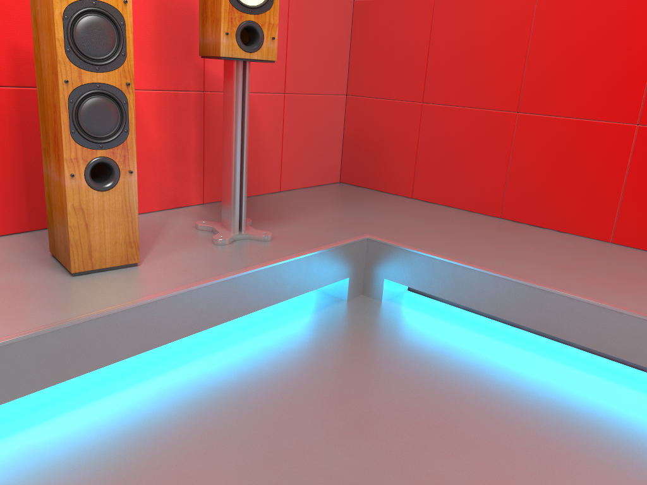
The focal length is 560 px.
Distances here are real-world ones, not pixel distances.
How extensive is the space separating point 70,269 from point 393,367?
1.01 meters

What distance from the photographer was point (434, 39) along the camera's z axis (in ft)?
9.05

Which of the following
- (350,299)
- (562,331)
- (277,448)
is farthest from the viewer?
(350,299)

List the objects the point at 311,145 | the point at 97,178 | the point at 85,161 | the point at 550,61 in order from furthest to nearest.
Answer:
the point at 311,145 > the point at 550,61 > the point at 97,178 > the point at 85,161

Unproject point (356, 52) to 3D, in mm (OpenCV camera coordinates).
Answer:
(178, -1041, 3073)

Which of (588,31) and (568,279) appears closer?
(568,279)

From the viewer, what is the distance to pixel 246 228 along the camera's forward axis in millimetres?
2153

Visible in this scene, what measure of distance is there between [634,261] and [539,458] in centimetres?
113

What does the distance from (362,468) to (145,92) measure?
5.43 ft

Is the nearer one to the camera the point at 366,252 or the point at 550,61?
the point at 366,252

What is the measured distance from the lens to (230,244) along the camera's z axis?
2031 mm

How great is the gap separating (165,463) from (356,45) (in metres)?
2.45

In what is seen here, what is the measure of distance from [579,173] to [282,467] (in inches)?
73.1

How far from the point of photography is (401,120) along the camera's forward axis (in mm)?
2964

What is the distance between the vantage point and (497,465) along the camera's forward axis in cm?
134

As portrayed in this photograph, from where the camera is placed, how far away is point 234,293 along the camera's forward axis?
1.75m

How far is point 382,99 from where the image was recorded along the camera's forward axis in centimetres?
302

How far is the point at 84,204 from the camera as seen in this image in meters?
1.59

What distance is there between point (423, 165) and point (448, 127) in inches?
9.3

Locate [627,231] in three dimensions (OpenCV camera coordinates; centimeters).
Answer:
(128, -5, 235)

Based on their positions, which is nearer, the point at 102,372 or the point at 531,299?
the point at 102,372

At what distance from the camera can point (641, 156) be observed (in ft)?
7.44

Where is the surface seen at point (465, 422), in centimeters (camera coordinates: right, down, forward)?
(38, 48, 150)
